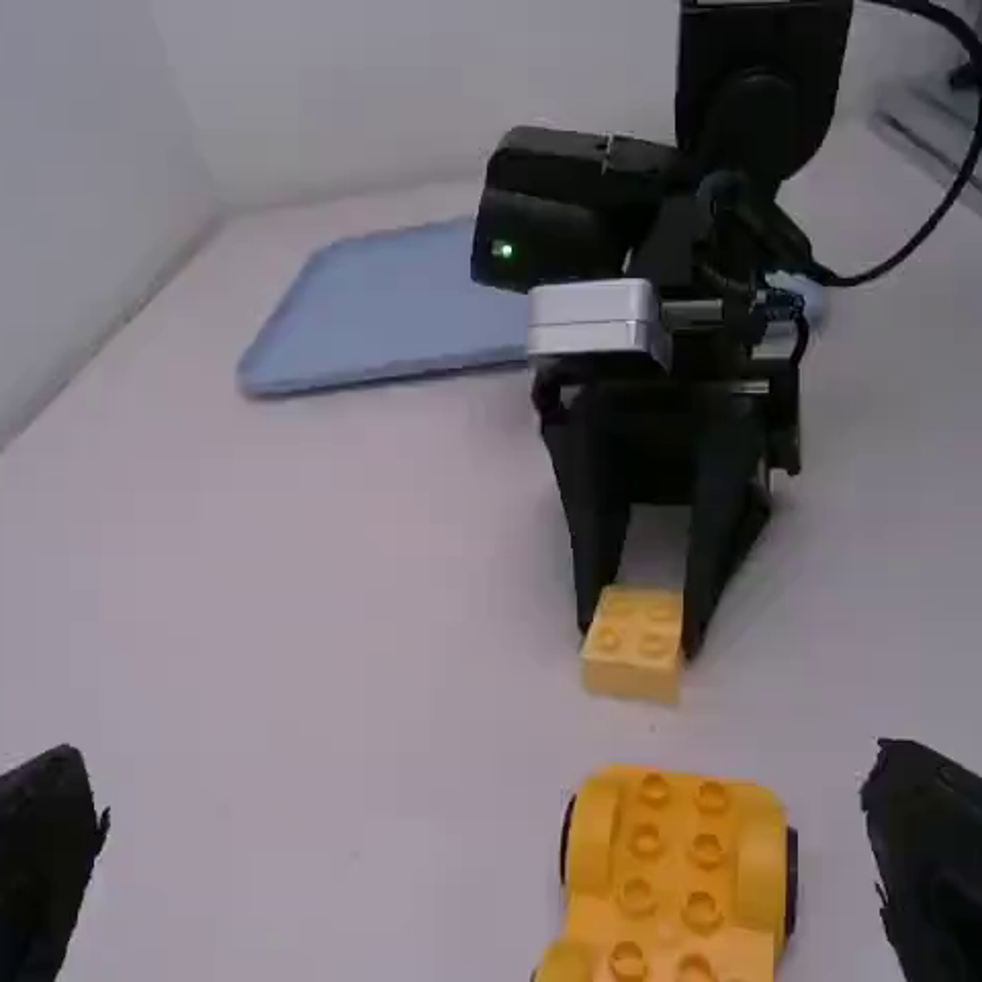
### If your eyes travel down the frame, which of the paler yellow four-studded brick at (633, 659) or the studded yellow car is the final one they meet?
the studded yellow car

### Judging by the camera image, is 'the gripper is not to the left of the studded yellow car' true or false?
false

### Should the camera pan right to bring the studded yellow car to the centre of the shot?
yes

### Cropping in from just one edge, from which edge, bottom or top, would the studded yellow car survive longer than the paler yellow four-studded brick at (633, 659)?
top

